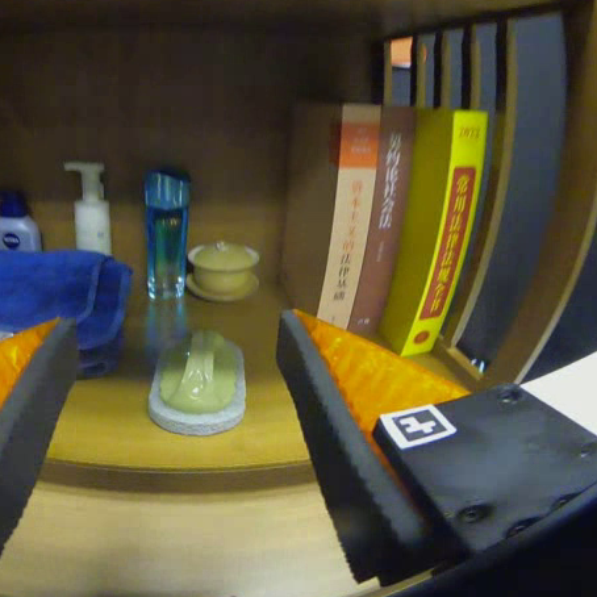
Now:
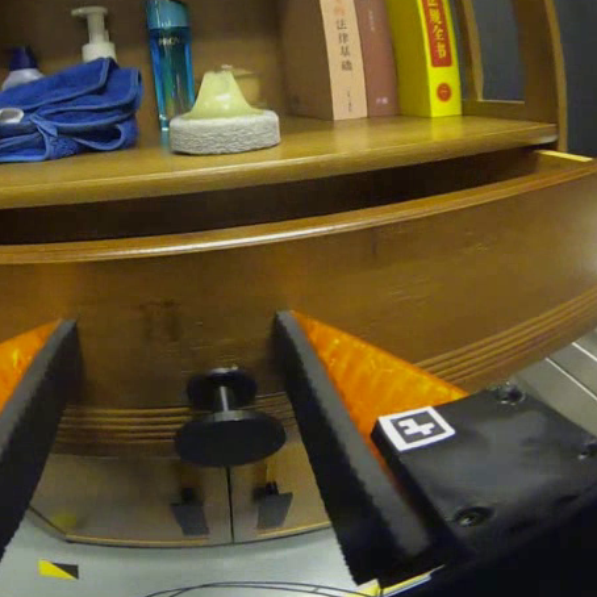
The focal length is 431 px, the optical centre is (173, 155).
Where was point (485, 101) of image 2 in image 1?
[457, 349]
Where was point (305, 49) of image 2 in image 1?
[304, 250]
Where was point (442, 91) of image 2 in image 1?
[420, 336]
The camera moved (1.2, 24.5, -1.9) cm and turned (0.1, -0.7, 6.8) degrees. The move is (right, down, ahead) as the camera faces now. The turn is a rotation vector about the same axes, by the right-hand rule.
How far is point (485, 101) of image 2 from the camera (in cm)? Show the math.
Match in image 1: (457, 349)
Lens distortion: too large to triangulate
Estimated depth ≈ 31.4 cm
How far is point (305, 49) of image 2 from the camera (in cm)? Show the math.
Match in image 1: (304, 250)
Lens distortion: too large to triangulate
Estimated depth ≈ 46.9 cm
